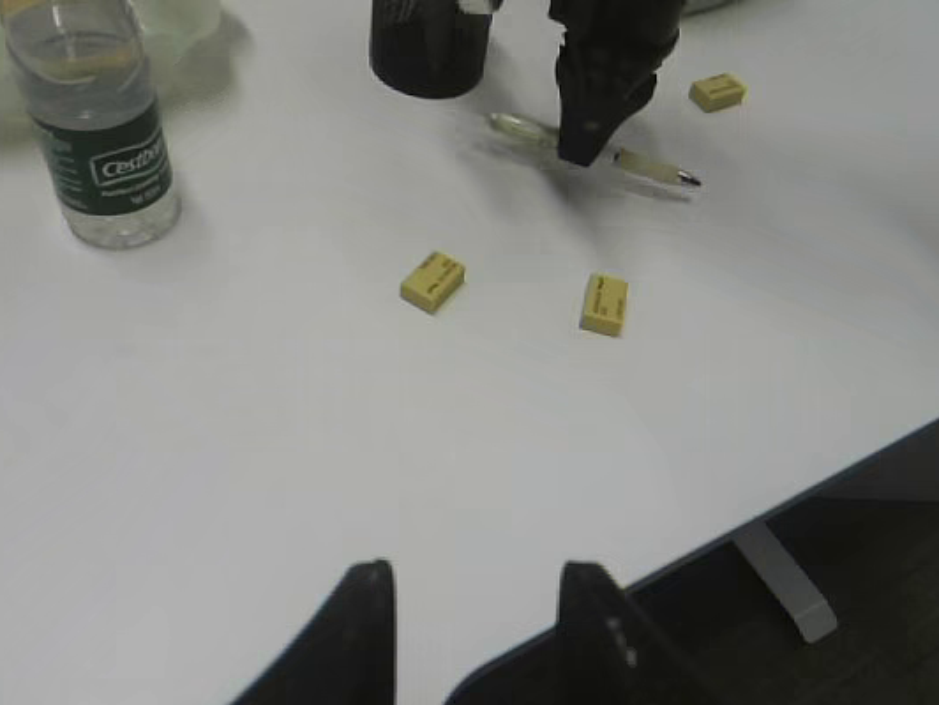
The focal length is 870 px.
- Before grasping the bottle seen at (76,53), what lateral and vertical alignment move is needed, in meters?
- Just 0.168 metres left and 0.076 metres up.
- How far away from the viewer does the bottle seen at (76,53) sit, in meters?
- That's 0.378 metres.
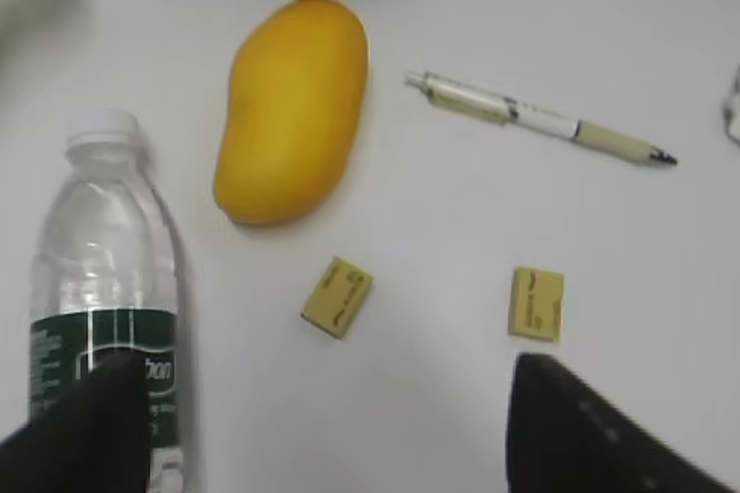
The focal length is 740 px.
- How far away from the viewer does the bottle seen at (103,272) sit, in meters?
- That's 0.288 metres.
